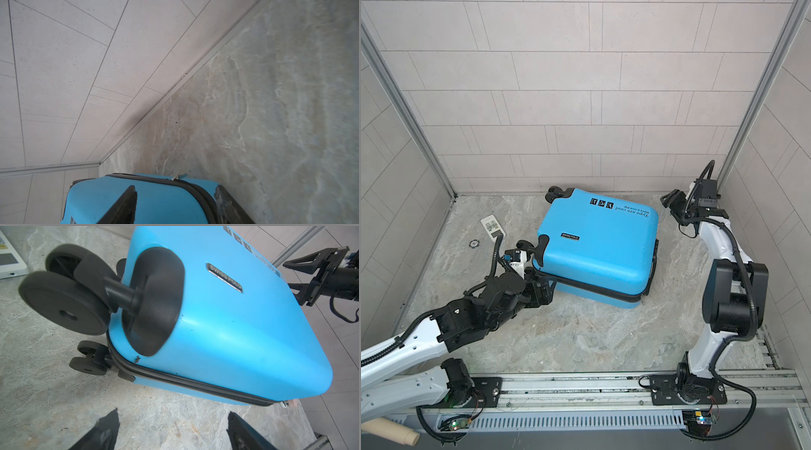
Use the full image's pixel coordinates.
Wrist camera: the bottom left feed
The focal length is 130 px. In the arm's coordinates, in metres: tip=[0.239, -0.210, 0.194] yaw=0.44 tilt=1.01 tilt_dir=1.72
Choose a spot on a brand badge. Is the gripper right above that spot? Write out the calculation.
Brand badge: at (224, 278)
Spot straight below the gripper: (131, 416)
Gap right in the image ≈ 0.052 m
Gap up in the image ≈ 0.135 m
Image right, in the arm's axes = (cos(yaw), sin(yaw)) = (cos(0.44), sin(0.44)) = (0.905, 0.426)
Image up, in the arm's axes = (-sin(yaw), cos(yaw)) = (-0.426, 0.905)
Move = gap right × image right + gap up × image up = 0.052 × (0.905, 0.426) + 0.135 × (-0.426, 0.905) = (-0.010, 0.144) m
Target = tip + move = (0.239, -0.210) + (-0.010, 0.144) = (0.229, -0.066) m
Distance to move = √((-0.010)² + 0.144²) = 0.144 m
Lined up (within 0.02 m)? 0.144 ≥ 0.02, so no
